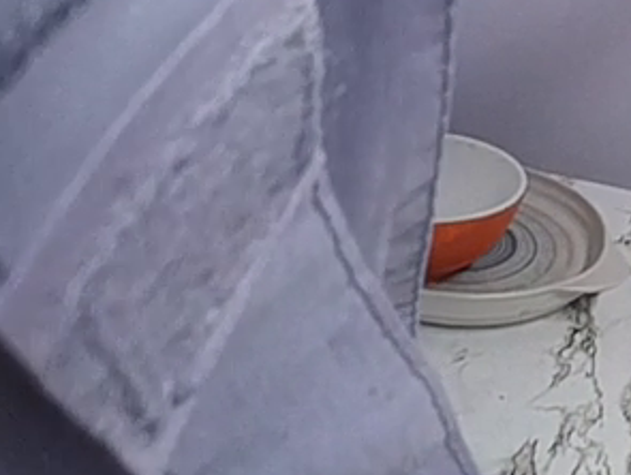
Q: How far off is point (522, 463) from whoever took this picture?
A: It's 11.4 in away.
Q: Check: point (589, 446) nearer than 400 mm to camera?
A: Yep.
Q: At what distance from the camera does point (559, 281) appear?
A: Roughly 15.1 in from the viewpoint.
